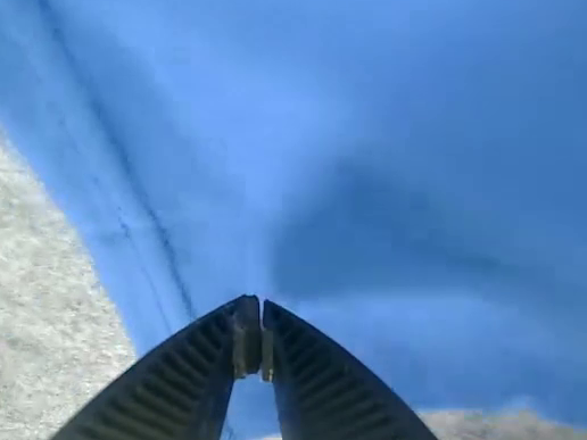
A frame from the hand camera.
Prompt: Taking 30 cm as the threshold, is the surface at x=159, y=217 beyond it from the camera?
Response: No

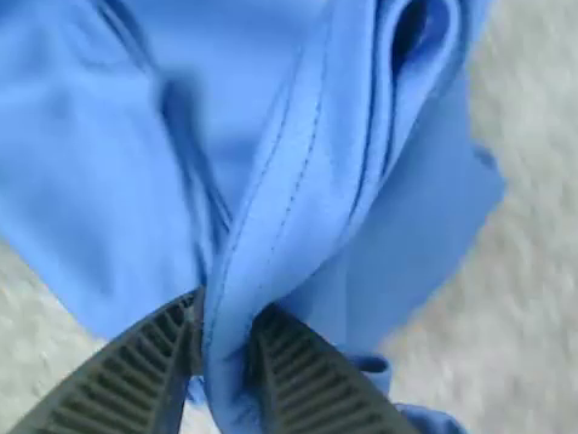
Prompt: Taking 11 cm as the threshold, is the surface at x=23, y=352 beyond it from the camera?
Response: Yes

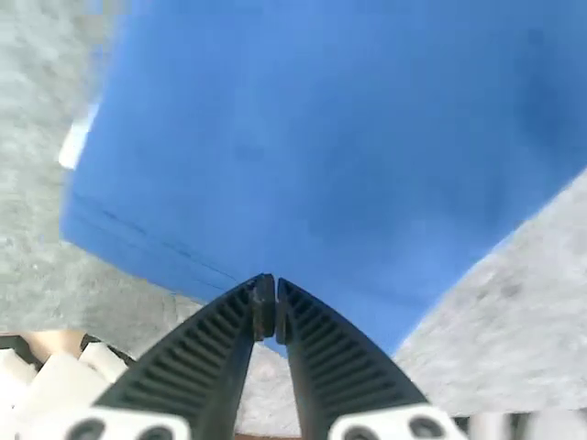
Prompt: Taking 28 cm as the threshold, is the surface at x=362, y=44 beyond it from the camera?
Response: No

